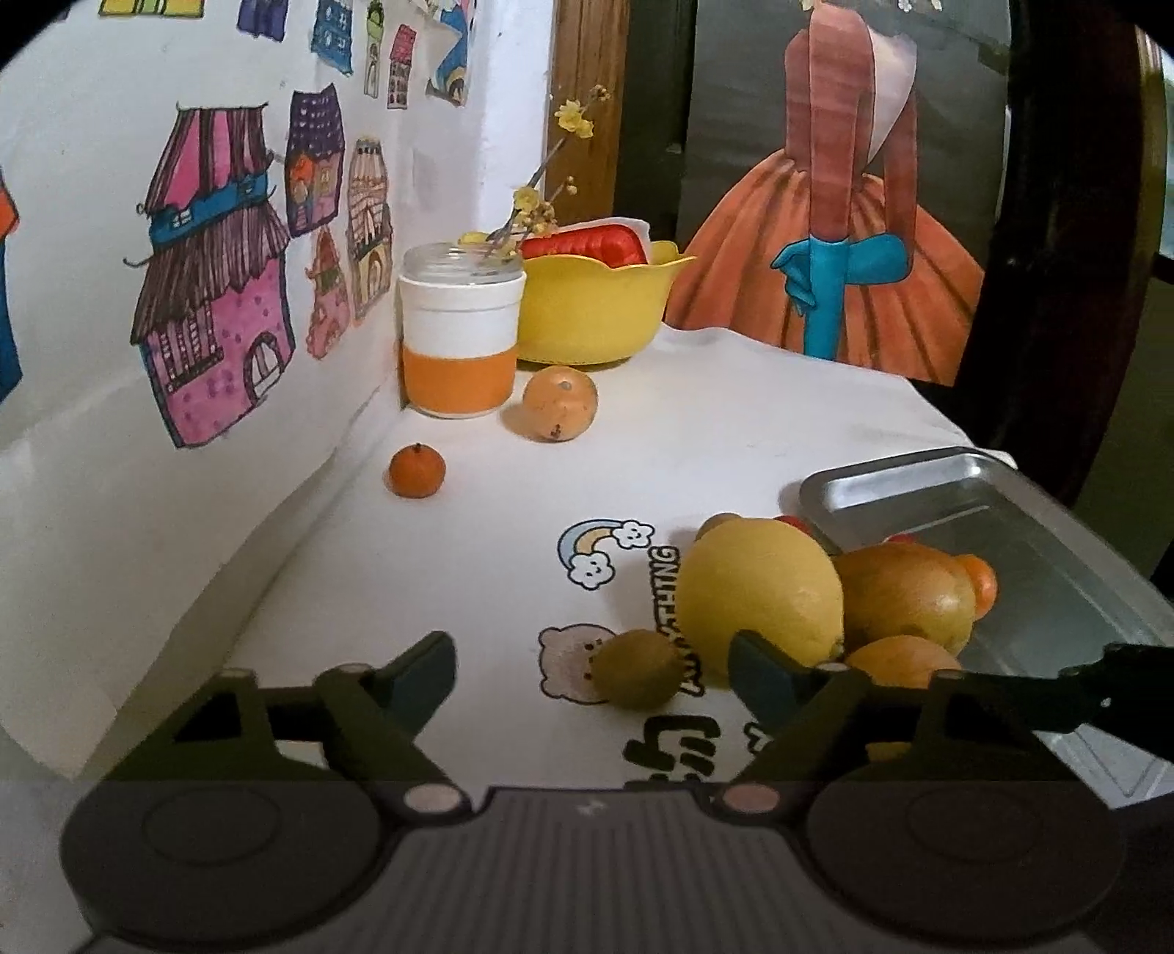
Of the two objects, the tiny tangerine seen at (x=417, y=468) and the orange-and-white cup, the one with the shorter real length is the tiny tangerine.
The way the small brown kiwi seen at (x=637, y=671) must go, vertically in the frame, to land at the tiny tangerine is up.
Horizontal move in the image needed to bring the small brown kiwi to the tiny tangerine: left.
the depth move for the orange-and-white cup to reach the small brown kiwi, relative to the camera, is closer
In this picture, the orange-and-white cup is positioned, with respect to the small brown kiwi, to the left.
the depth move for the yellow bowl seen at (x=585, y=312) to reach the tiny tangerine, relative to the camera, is closer
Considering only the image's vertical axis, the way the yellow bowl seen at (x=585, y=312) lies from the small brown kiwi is up.
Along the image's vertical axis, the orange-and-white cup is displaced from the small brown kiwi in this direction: up.
